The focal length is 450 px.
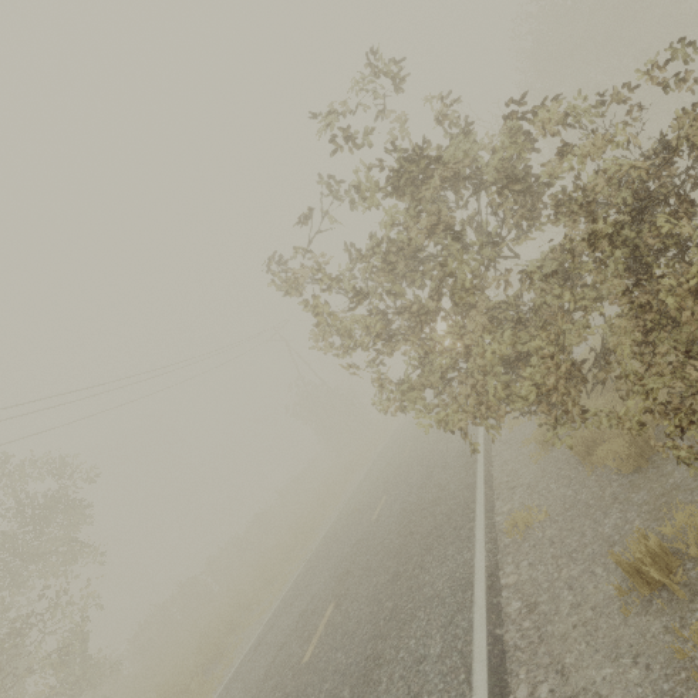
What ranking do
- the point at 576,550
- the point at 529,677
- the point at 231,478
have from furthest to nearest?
1. the point at 231,478
2. the point at 576,550
3. the point at 529,677

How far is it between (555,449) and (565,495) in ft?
5.87

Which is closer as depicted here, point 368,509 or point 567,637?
point 567,637

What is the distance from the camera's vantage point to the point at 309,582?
480 inches

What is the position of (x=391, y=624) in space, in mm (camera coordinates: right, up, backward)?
(648, -4043, -6787)

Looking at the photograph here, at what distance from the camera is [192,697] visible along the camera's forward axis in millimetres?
11657

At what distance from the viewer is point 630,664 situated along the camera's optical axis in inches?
146

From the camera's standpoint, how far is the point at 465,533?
7.72 m

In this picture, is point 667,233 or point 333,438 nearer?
point 667,233

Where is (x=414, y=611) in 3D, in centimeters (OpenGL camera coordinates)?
(96, -379, -664)

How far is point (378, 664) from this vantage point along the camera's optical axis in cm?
611

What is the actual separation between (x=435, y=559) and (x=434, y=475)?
4.50 meters

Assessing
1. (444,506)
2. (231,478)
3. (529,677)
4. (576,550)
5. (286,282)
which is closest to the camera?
(529,677)

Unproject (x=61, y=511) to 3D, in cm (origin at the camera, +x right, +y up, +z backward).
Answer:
(-854, -483, -1423)

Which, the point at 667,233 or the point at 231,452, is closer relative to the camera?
the point at 667,233

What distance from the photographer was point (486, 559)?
6568 mm

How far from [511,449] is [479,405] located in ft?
15.2

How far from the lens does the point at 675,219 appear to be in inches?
155

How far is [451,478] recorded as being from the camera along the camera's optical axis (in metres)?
10.8

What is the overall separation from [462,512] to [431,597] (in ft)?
7.33

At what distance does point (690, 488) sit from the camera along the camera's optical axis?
16.0 feet
